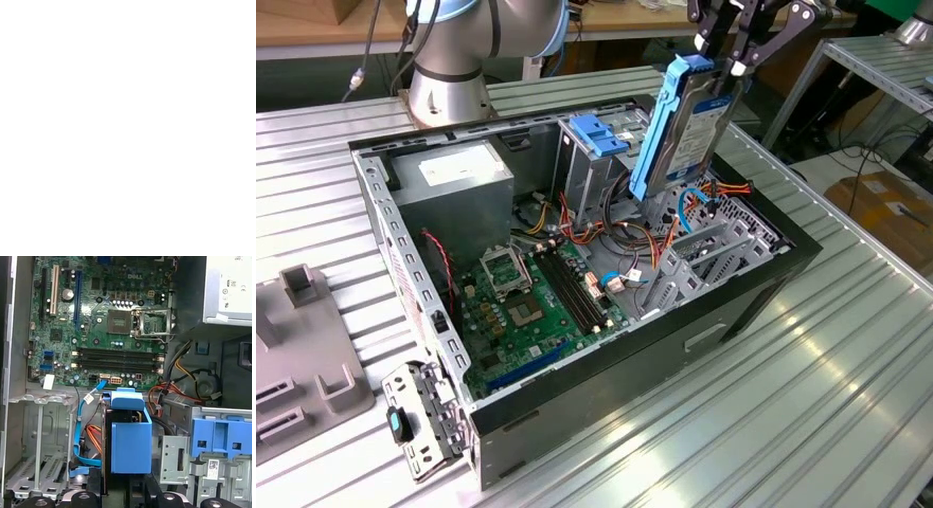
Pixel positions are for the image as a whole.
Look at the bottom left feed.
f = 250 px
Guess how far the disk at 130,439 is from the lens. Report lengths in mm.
It's 129 millimeters away.
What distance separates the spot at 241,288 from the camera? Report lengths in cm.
32.6 centimeters, roughly.
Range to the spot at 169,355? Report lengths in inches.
Maybe 18.4 inches.
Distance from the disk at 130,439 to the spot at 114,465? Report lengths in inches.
Straight line: 0.6 inches.
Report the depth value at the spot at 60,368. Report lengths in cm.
Roughly 43.7 centimeters from the viewpoint.
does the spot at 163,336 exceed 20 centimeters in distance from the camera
Yes.
